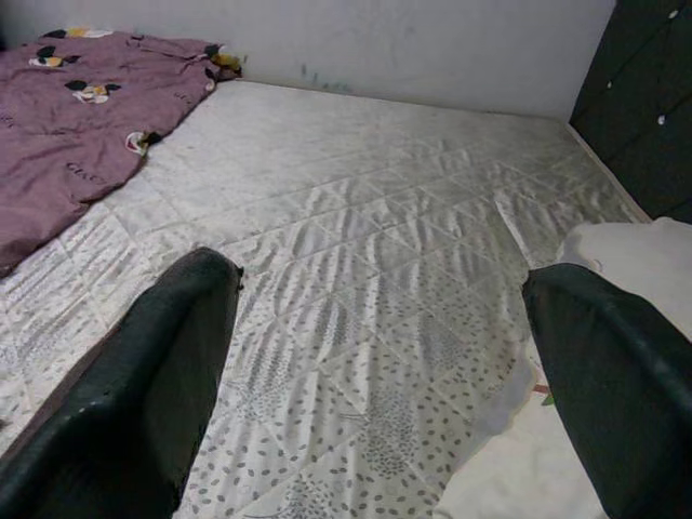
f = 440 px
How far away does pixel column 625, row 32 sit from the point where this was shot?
43.5 in
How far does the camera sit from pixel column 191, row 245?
28.9 in
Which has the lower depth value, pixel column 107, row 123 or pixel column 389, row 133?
Pixel column 107, row 123
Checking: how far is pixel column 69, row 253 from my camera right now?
27.4 in
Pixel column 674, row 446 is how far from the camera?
2.4 in
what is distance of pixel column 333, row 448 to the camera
18.9 in
